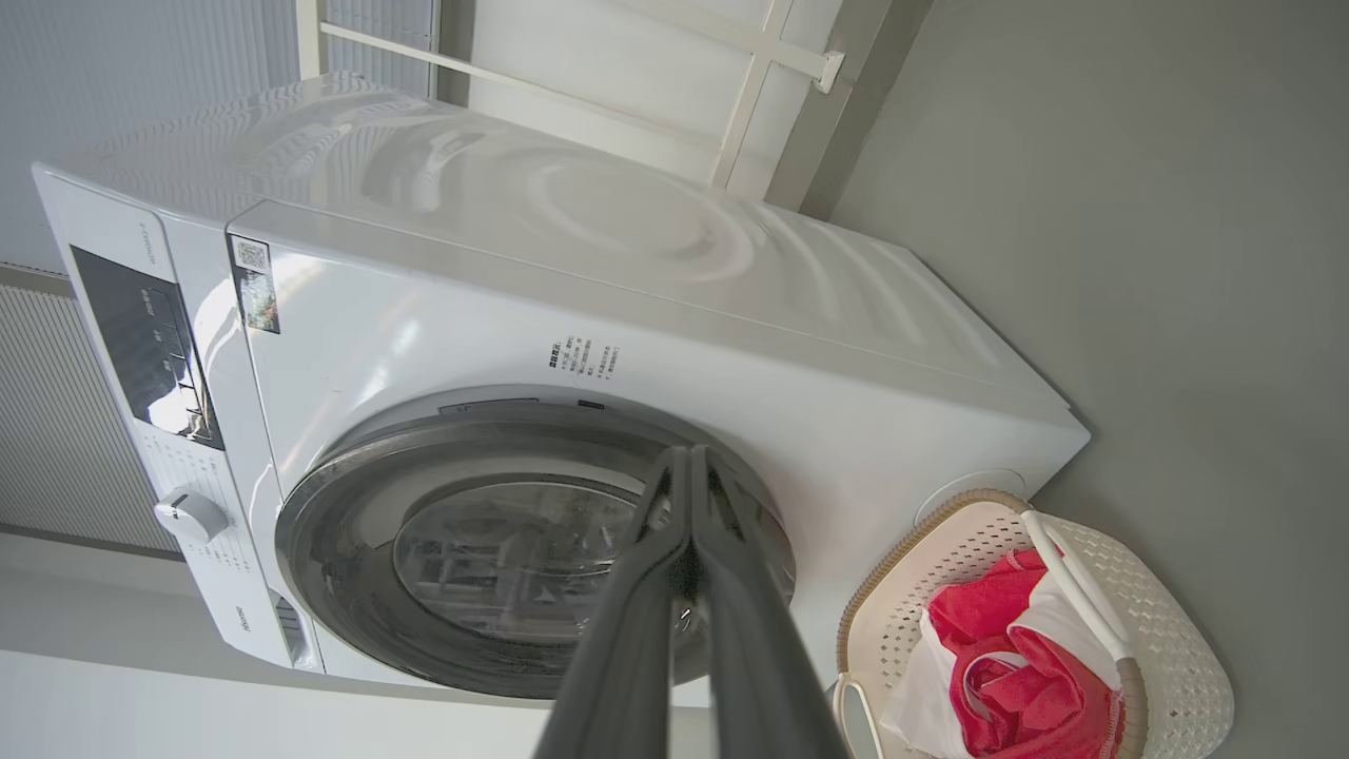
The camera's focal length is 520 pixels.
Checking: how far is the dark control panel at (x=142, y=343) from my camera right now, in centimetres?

The z-distance from the camera to the dark control panel at (x=142, y=343) is 39.5 centimetres.

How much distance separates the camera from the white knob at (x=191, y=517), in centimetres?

The range from the camera to the white knob at (x=191, y=517) is 48.2 centimetres.

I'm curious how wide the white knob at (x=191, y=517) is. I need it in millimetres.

The span of the white knob at (x=191, y=517) from edge to edge is 59 millimetres.

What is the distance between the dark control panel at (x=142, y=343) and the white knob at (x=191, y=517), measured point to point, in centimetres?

The actual distance between the dark control panel at (x=142, y=343) and the white knob at (x=191, y=517) is close to 18.1 centimetres.

